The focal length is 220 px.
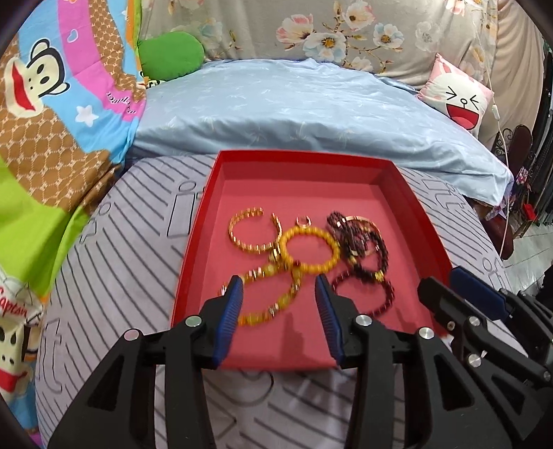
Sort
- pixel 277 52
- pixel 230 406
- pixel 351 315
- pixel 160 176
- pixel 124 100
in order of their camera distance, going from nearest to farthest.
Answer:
pixel 351 315 → pixel 230 406 → pixel 160 176 → pixel 124 100 → pixel 277 52

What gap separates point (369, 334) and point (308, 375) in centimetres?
11.3

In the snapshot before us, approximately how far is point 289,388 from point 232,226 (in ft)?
0.570

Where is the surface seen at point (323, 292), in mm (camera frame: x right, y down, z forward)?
(23, 33, 100)

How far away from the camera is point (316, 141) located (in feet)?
1.290

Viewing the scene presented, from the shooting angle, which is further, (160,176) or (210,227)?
(160,176)

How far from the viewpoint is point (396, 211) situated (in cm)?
26.0

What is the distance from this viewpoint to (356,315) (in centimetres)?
8.0

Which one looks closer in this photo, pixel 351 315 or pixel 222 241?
pixel 351 315

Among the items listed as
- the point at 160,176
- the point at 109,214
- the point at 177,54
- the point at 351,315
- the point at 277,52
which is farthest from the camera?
the point at 277,52

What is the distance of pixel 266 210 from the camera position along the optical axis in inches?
10.19

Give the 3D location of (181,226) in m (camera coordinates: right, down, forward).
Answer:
(-0.112, 0.002, 0.240)

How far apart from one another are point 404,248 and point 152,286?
0.284 m

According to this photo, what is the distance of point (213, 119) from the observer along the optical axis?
0.366 metres

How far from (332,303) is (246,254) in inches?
5.48

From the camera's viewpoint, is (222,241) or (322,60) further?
(322,60)

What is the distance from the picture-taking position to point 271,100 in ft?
1.470

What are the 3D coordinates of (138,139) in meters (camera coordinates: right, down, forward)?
(-0.289, -0.178, 0.363)

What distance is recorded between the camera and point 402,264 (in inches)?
8.37

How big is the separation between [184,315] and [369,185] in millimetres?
289

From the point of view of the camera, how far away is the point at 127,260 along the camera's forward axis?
0.203m

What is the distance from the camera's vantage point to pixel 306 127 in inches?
14.87

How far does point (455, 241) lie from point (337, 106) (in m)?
0.399
